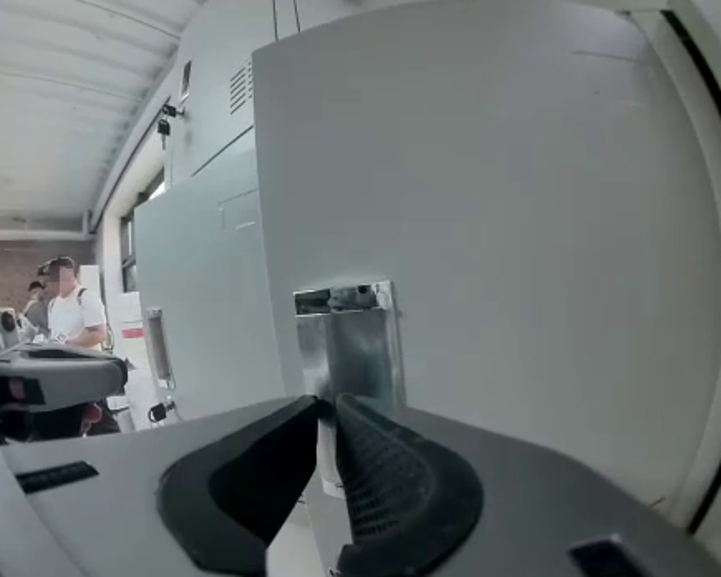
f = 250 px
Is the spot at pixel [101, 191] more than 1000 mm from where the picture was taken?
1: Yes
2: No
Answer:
1: Yes
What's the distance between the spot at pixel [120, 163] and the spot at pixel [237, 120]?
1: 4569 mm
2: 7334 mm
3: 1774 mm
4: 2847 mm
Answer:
4: 2847 mm
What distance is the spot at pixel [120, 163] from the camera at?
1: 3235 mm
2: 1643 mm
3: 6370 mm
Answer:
2: 1643 mm
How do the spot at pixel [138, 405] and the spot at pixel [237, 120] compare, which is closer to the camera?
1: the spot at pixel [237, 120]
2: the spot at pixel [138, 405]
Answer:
1: the spot at pixel [237, 120]
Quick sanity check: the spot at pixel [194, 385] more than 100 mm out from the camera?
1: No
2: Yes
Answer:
2: Yes
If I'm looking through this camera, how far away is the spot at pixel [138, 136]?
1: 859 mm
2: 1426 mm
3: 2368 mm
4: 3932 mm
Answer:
2: 1426 mm
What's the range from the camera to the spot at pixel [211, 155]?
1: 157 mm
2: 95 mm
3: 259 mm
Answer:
3: 259 mm
